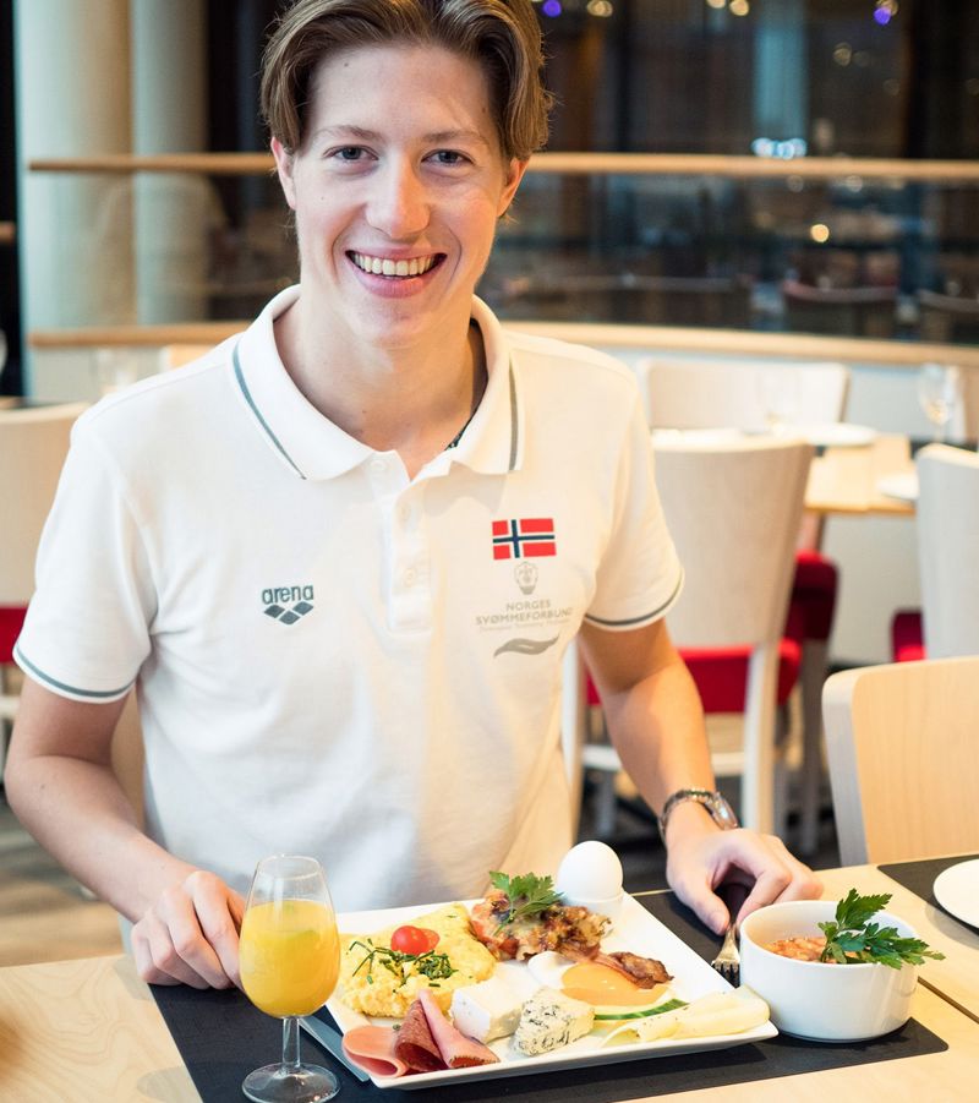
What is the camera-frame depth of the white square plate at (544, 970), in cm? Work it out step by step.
Edge pixels: (343, 1058), (769, 1009)
Physical size across the view ≈ 32.1 cm
Apparent size = √((769 − 343)² + (1058 − 1009)²) = 429 px
Focal length ≈ 1630 px
Depth = focal length × physical size / apparent size = 1630 × 32.1 / 429 = 122.0 cm
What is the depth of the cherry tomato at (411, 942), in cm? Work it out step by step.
Edge pixels: (391, 934), (436, 946)
Physical size across the view ≈ 3.5 cm
Apparent size = √((436 − 391)² + (946 − 934)²) = 47 px
Depth = focal length × physical size / apparent size = 1630 × 3.5 / 47 = 121.4 cm
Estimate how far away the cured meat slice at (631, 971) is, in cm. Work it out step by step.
Edge pixels: (592, 957), (670, 980)
Physical size across the view ≈ 6.2 cm
Apparent size = √((670 − 592)² + (980 − 957)²) = 81 px
Depth = focal length × physical size / apparent size = 1630 × 6.2 / 81 = 124.8 cm
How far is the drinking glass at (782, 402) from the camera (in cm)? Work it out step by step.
Edge pixels: (777, 364), (782, 432)
Physical size across the view ≈ 17.6 cm
Apparent size = √((782 − 777)² + (432 − 364)²) = 68 px
Depth = focal length × physical size / apparent size = 1630 × 17.6 / 68 = 421.9 cm
